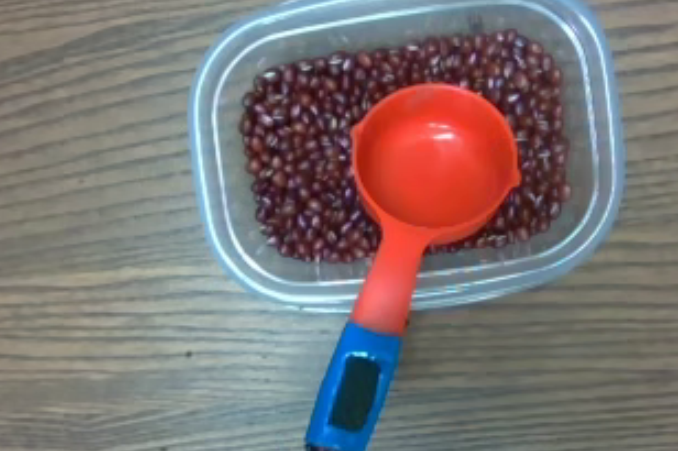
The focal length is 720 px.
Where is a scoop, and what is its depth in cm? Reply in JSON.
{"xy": [430, 137], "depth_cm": 28.8}
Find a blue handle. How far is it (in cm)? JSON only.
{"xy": [353, 390], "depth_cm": 25.6}
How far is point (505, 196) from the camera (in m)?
0.27
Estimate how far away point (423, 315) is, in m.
0.34
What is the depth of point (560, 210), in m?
0.29
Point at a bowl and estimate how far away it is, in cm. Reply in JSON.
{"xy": [386, 12], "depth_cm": 26.7}
